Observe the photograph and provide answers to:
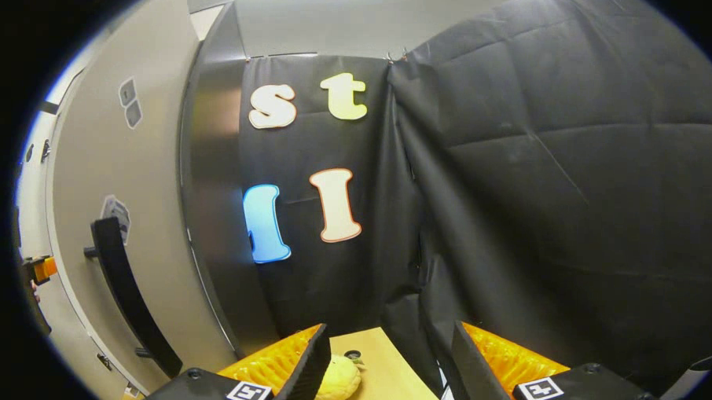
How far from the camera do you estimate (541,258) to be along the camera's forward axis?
463mm

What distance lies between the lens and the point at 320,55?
39.37 inches

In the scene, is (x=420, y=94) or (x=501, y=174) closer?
(x=501, y=174)

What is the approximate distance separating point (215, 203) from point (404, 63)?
40.81 inches

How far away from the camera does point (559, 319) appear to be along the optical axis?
403mm

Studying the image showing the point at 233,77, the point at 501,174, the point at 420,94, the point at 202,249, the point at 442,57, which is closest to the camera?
the point at 202,249

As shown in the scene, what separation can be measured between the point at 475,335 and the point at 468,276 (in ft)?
2.205

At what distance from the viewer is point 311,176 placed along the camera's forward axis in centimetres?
91.5

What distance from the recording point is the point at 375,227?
39.30 inches

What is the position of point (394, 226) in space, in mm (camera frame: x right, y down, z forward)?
(154, 120, 975)

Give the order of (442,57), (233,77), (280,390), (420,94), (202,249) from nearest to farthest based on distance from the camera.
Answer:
(280,390), (202,249), (233,77), (442,57), (420,94)

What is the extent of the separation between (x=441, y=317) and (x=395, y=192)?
23.15 inches

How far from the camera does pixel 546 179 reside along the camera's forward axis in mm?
440

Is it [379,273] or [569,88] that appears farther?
[379,273]

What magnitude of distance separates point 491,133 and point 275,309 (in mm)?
953

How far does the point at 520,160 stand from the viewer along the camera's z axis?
0.501 meters

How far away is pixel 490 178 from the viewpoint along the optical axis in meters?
0.589

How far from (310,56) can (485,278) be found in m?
1.252

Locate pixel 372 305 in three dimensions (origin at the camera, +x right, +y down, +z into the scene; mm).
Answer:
(59, 507, 974)

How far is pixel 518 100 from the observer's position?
1.591 feet

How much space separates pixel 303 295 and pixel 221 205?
1.910ft

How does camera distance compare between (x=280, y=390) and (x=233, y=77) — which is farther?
(x=233, y=77)

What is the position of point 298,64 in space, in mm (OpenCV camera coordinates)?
(-282, -699, 958)
